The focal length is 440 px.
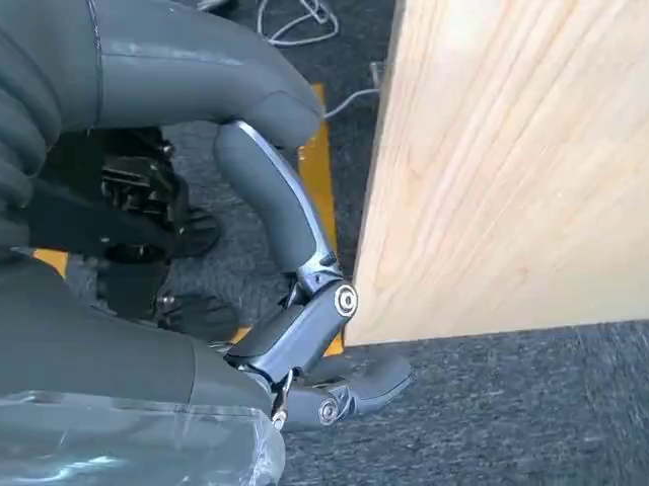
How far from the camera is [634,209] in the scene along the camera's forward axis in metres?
0.373

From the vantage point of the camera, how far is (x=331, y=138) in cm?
93.9

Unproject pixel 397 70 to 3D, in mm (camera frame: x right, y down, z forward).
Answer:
(36, -85, 214)

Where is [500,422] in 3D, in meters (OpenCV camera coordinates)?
(0.279, 0.285, 0.685)

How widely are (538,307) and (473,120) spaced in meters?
0.467

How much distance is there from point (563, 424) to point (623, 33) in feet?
2.164

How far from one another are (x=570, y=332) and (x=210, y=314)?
622 mm

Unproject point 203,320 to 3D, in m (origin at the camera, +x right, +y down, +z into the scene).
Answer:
(-0.205, 0.131, 0.743)

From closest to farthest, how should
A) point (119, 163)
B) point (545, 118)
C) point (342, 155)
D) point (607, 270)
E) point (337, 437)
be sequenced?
point (545, 118) → point (119, 163) → point (607, 270) → point (337, 437) → point (342, 155)

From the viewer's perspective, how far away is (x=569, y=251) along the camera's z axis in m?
0.447

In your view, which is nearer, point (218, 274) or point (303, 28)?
point (218, 274)

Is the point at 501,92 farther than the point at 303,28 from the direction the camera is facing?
No

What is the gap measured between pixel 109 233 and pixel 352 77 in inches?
31.74

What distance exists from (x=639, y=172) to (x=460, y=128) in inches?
6.53

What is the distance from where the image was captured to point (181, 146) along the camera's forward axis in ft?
3.022

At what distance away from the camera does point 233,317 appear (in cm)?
75.4

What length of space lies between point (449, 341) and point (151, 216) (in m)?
0.552

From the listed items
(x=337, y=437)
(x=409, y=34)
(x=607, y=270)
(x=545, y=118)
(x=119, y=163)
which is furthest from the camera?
(x=337, y=437)

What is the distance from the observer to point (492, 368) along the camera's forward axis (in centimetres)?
72.1

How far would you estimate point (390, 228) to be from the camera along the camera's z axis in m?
0.368

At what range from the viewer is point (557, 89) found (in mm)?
236

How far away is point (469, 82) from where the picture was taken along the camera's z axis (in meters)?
0.226

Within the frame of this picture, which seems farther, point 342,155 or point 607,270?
point 342,155
